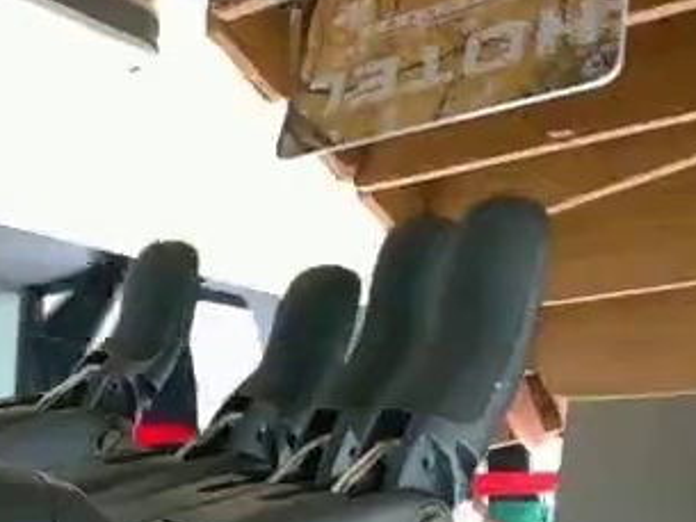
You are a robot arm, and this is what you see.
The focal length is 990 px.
At which pixel can you see a yellow hotel card, and how far away, in inches? -> <466, 17>, 5.7 in
Pixel <505, 33> — depth (inches)? -> 5.4 in.
distance pixel <519, 37> and pixel <557, 354>
[inches] -> 5.3 in.
